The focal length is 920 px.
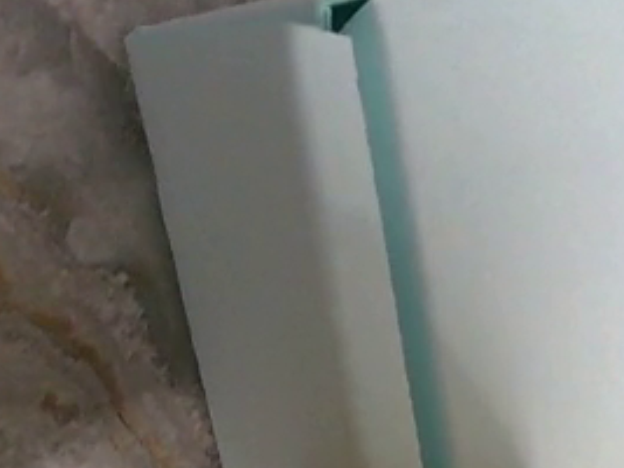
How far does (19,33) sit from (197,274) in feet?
0.10

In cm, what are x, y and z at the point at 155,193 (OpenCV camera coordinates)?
(-1.8, -0.5, 11.0)

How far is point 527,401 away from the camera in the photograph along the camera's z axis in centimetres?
8.9

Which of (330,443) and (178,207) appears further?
(178,207)

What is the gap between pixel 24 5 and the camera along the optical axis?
99mm

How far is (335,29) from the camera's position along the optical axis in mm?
75

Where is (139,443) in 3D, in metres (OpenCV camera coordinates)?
(-0.020, 0.025, 0.113)

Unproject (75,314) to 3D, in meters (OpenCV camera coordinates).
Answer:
(-0.026, 0.009, 0.107)

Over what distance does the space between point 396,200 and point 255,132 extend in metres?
0.01

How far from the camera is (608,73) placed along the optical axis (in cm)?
9.0

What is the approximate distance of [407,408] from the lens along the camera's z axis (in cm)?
8.0

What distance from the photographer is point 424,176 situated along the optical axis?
79 millimetres

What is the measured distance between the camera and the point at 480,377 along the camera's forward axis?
0.280 ft

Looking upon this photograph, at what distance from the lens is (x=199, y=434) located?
117 millimetres

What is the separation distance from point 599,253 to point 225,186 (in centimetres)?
3.9

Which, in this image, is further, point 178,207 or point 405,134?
point 178,207

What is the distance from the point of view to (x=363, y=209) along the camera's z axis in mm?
76

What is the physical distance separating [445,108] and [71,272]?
4.9cm

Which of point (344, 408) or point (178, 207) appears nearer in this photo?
point (344, 408)
